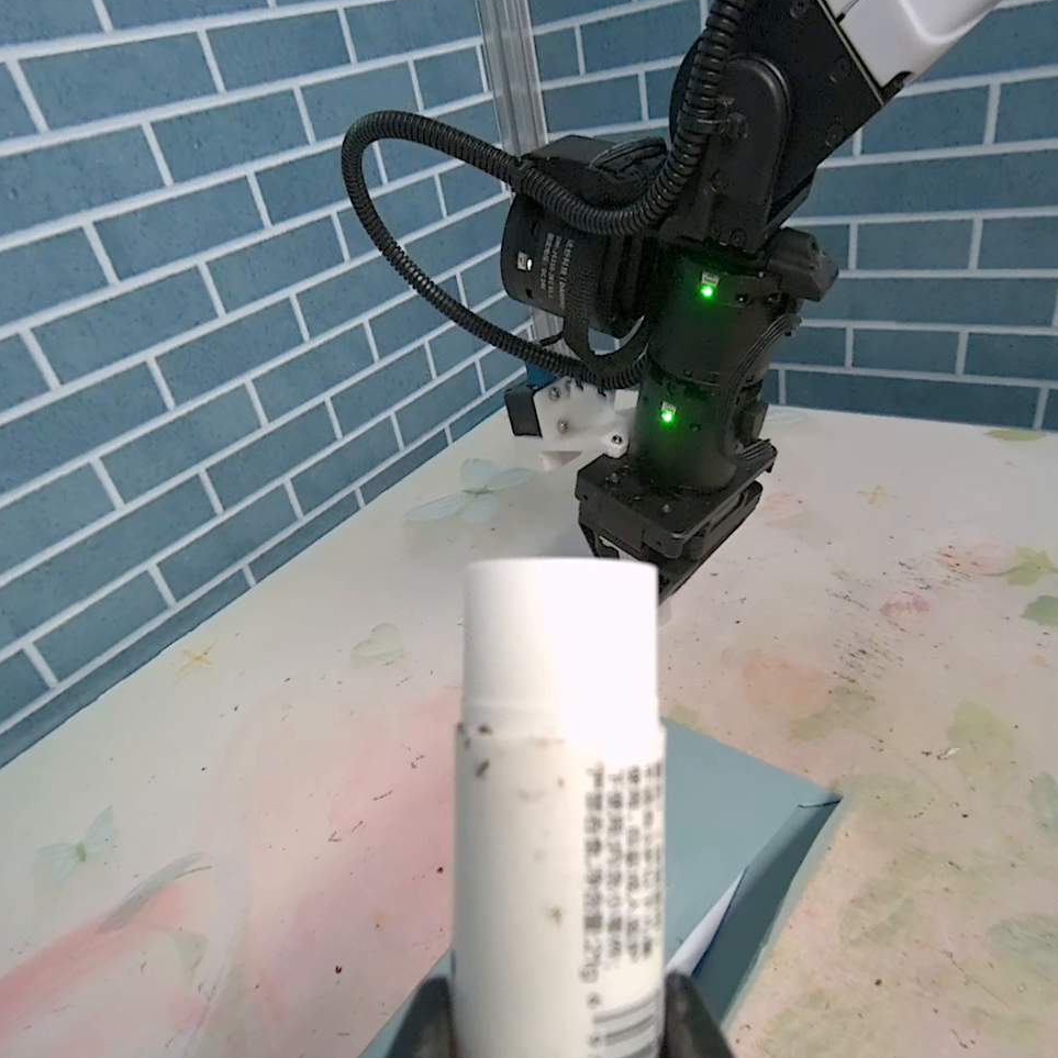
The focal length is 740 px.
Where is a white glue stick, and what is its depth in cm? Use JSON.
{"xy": [560, 742], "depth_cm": 7.6}
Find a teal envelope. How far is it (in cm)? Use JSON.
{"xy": [750, 819], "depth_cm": 34.1}
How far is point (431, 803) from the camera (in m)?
0.383
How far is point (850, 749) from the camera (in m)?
0.361
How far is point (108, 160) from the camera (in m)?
0.469
